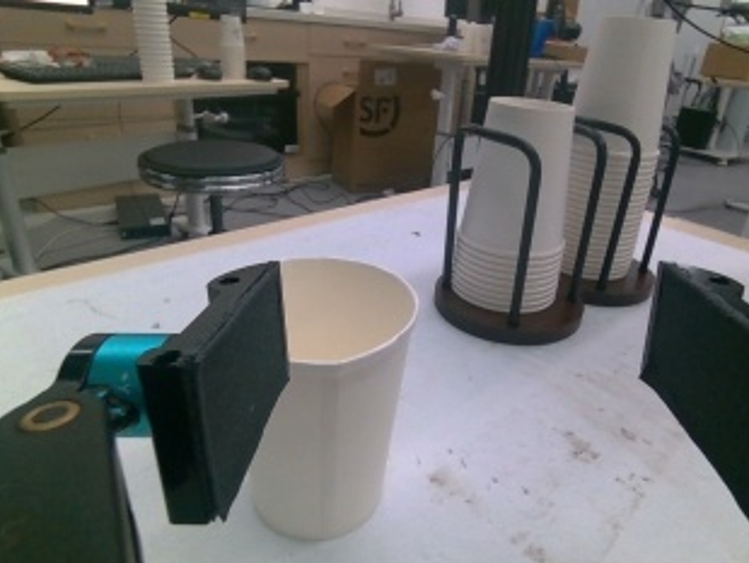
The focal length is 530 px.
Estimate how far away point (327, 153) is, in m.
2.968
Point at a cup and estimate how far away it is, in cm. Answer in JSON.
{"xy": [332, 392], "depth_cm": 16.2}
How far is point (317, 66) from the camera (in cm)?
277.0
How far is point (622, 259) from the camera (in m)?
0.415
